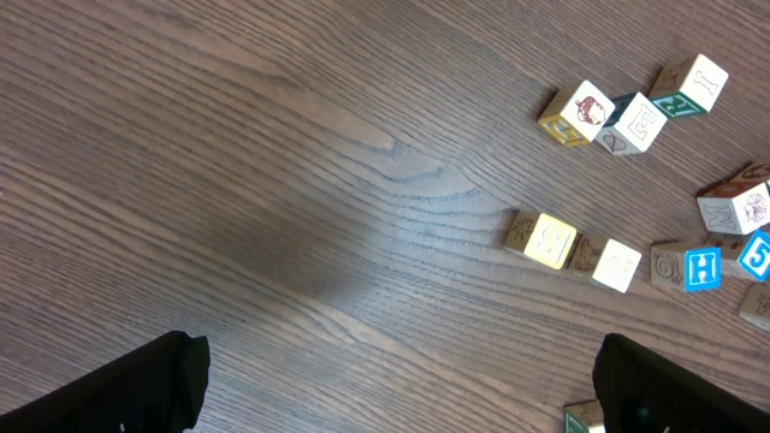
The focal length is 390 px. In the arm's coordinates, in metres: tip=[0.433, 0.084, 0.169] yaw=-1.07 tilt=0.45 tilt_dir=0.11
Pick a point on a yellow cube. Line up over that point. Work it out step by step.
Yellow cube: at (542, 236)
Spot straight below the gripper: (338, 255)
Offset right in the image ≈ 0.133 m
Offset up in the image ≈ 0.016 m
Image right, in the arm's axes = (cos(yaw), sin(yaw)) = (cos(-1.07), sin(-1.07)) = (0.480, -0.877)
Image up, in the arm's axes = (-sin(yaw), cos(yaw)) = (0.877, 0.480)
Move = offset right × image right + offset up × image up = 0.133 × (0.480, -0.877) + 0.016 × (0.877, 0.480) = (0.078, -0.109) m
New position = tip + move = (0.433, 0.084) + (0.078, -0.109) = (0.511, -0.025) m
Length of the move = √(0.078² + (-0.109)²) = 0.134 m
Lined up already (within 0.02 m)? 0.134 ≥ 0.02, so no
